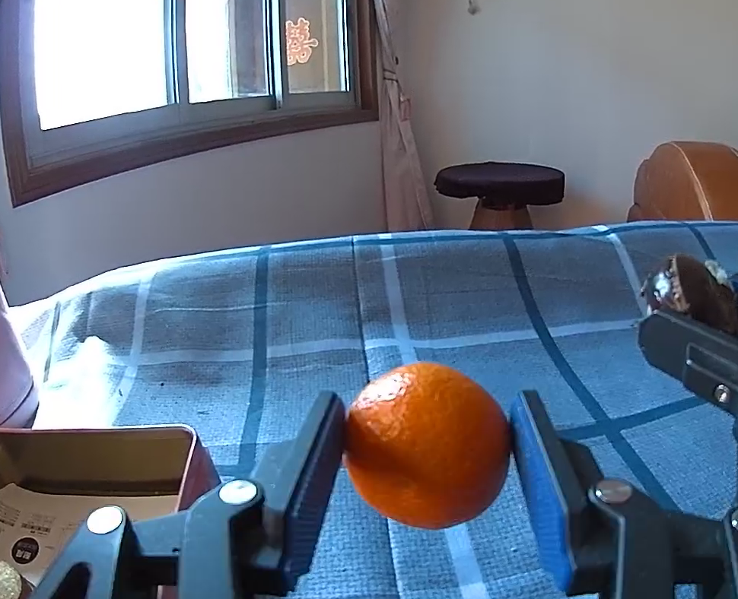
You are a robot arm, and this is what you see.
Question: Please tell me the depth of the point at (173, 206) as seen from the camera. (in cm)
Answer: Approx. 125.6 cm

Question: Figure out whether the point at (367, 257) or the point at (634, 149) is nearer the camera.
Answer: The point at (367, 257)

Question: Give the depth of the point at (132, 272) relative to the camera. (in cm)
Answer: Approx. 37.7 cm

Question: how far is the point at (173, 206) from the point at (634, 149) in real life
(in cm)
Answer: Approx. 210.7 cm

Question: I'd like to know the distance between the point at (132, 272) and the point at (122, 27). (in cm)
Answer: Approx. 112.3 cm

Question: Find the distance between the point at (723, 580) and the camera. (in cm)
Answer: Approx. 5.0 cm

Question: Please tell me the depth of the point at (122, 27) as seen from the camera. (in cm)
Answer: Approx. 103.6 cm

